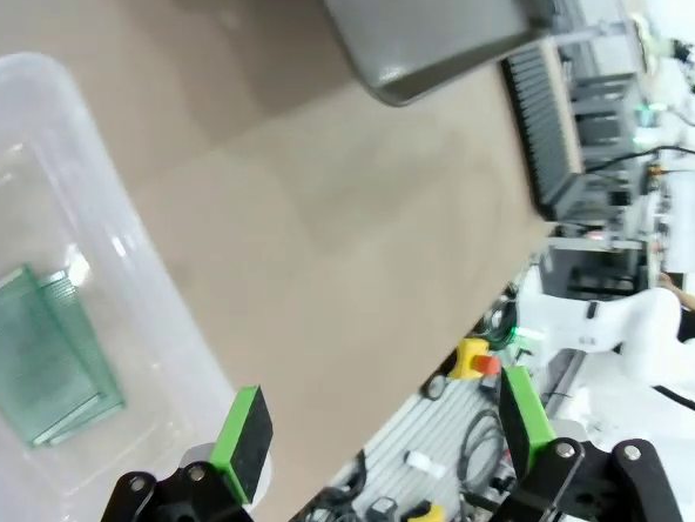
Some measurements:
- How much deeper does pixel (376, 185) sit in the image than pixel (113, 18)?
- Close to 0.200 m.
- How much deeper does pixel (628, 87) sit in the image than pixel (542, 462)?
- Close to 1.914 m.
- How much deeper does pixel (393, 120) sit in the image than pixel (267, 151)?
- Close to 0.103 m.
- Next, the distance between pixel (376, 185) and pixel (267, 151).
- Around 0.140 m.
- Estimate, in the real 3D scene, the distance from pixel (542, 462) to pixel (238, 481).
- Roughly 0.076 m.
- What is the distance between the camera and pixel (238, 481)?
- Its depth is about 0.099 m.
